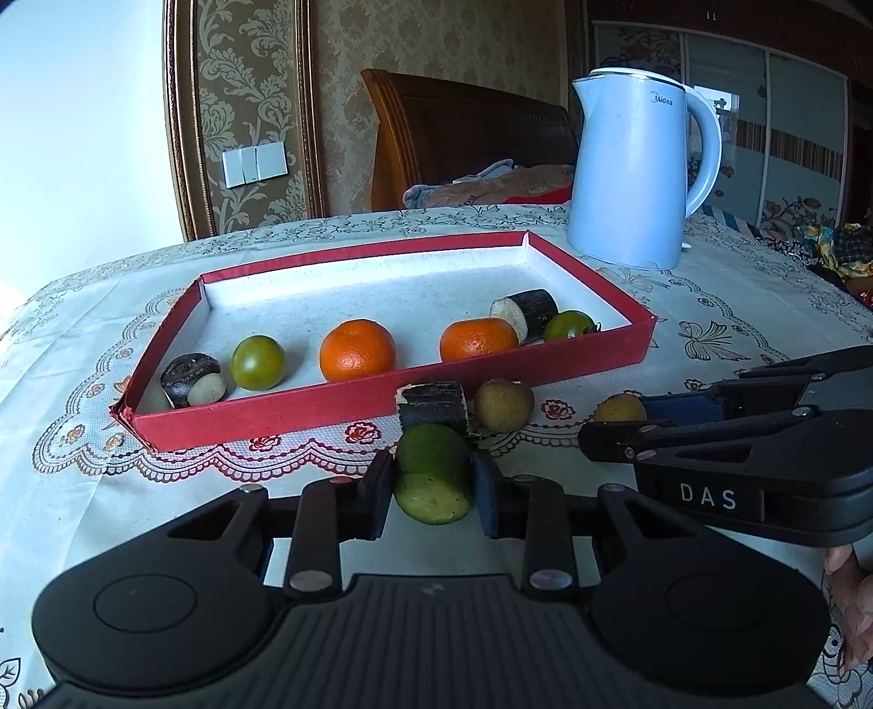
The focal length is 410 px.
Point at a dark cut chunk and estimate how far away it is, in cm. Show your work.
Pixel: (432, 402)
Endpoints: (398, 408), (466, 408)
Size in pixels = 466 - 398 = 68 px
Physical size ≈ 2.9 cm
Depth = focal length × physical size / size in pixels = 410 × 2.9 / 68 = 17.5 cm
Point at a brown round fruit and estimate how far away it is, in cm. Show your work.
Pixel: (503, 403)
Endpoints: (504, 379), (504, 433)
Size in pixels = 433 - 379 = 54 px
Physical size ≈ 2.7 cm
Depth = focal length × physical size / size in pixels = 410 × 2.7 / 54 = 20.5 cm
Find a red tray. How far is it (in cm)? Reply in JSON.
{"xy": [262, 414], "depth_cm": 19.0}
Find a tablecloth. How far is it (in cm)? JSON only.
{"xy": [82, 338], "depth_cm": 30.6}
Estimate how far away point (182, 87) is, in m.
0.605
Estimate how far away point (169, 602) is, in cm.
4.6
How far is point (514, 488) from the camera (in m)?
0.105
